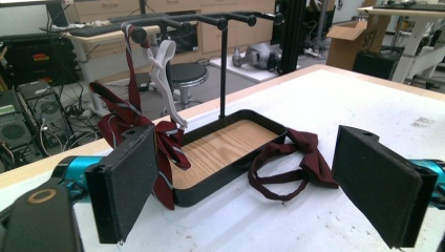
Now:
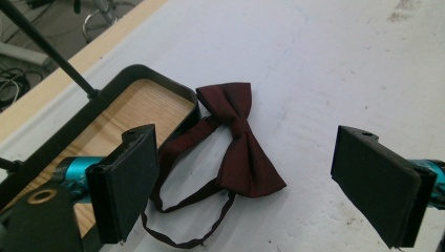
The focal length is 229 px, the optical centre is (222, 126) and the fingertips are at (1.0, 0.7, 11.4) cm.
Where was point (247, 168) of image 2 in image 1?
[317, 165]
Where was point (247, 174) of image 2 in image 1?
[318, 167]
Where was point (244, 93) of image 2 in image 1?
[313, 137]
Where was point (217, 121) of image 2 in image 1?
[296, 146]
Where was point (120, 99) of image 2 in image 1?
[232, 125]
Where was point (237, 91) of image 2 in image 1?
[310, 135]
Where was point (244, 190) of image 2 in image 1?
[316, 172]
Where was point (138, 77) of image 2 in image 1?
[245, 117]
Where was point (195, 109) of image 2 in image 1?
[283, 136]
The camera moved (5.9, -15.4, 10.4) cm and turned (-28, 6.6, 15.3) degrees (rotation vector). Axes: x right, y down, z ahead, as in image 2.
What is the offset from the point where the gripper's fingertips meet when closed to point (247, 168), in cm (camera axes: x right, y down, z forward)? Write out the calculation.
In image 1: (317, 165)
Lens distortion: small
With the camera's turn undone = (317, 165) rotated by (28, -6.6, -15.3) degrees = (284, 28)
Parallax in y = 28 - 168 = -140 px
Pixels from centre = 28 - 126 = -98 px
Depth = (focal length * move down - pixels from centre * move ahead) / parallax = (229 * (-15.4) - (-98) * 10.4) / (-140) = (-3526.6 - (-1019.2)) / (-140) = -2507.4 / (-140) = 17.9 cm
Right of the camera = (x - centre x) * depth / focal length = (247 - 222) * 17.9 / 229 = 2.0 cm
Down from the camera = (y - centre y) * depth / focal length = (168 - 126) * 17.9 / 229 = 3.3 cm
Offset = (right, down, depth) - fingertips = (2.0, 3.3, 17.9) - (1.0, 0.7, 11.4) = (1.0, 2.6, 6.5) cm
Between the fingers? no
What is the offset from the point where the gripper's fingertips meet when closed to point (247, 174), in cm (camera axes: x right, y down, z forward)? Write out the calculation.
In image 1: (318, 167)
Lens distortion: small
With the camera's turn undone = (318, 167) rotated by (28, -6.6, -15.3) degrees = (285, 30)
Parallax in y = 30 - 174 = -144 px
Pixels from centre = 30 - 126 = -96 px
Depth = (focal length * move down - pixels from centre * move ahead) / parallax = (229 * (-15.4) - (-96) * 10.4) / (-144) = (-3526.6 - (-998.4)) / (-144) = -2528.2 / (-144) = 17.6 cm
Right of the camera = (x - centre x) * depth / focal length = (247 - 222) * 17.6 / 229 = 1.9 cm
Down from the camera = (y - centre y) * depth / focal length = (174 - 126) * 17.6 / 229 = 3.7 cm
Offset = (right, down, depth) - fingertips = (1.9, 3.7, 17.6) - (1.0, 0.7, 11.4) = (0.9, 3.0, 6.2) cm
Between the fingers? no
